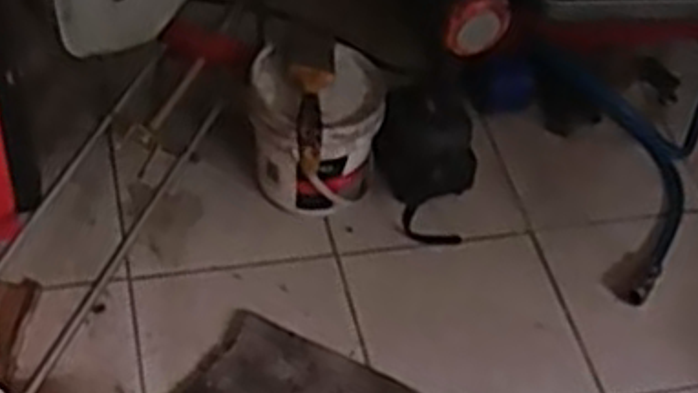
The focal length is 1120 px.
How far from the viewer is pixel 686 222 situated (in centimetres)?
113.6

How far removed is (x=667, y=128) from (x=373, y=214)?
0.368 meters

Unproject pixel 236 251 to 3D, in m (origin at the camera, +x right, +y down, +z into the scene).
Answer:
(-0.107, 0.052, 1.060)

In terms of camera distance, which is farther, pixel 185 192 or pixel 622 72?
pixel 622 72

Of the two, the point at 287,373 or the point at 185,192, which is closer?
the point at 287,373

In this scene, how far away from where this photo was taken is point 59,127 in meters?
1.185

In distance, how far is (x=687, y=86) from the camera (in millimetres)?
1292

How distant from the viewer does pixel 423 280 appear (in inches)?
41.90

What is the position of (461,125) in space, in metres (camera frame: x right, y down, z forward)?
(0.109, -0.069, 1.096)

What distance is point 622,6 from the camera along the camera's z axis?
1.130m

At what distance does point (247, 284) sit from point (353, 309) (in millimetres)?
102

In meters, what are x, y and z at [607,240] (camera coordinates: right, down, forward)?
(0.255, 0.043, 1.112)

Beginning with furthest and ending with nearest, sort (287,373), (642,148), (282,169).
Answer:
(642,148) → (282,169) → (287,373)

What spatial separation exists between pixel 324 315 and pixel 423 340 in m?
0.093

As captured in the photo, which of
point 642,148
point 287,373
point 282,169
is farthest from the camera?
point 642,148

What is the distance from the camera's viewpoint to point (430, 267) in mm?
1076

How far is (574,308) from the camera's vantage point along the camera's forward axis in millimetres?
1054

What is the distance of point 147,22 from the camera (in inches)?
38.42

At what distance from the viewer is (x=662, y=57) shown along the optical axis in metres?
1.317

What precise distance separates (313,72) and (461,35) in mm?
149

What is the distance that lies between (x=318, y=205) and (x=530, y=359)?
251 mm

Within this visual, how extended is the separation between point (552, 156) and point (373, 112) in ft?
0.784
